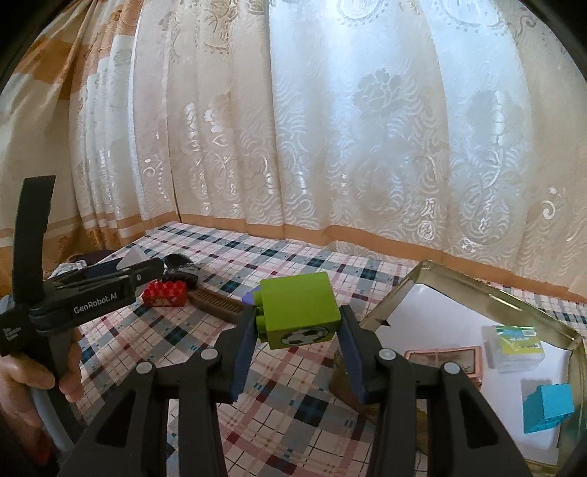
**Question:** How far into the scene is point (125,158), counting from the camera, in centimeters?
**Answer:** 50.5 cm

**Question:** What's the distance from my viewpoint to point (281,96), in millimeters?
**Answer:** 283 mm

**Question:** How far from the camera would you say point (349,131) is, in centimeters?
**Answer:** 31.7 cm

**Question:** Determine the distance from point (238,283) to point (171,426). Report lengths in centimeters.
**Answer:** 21.5 cm

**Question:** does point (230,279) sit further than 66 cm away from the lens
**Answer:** No

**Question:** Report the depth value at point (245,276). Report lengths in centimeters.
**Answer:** 32.5 cm

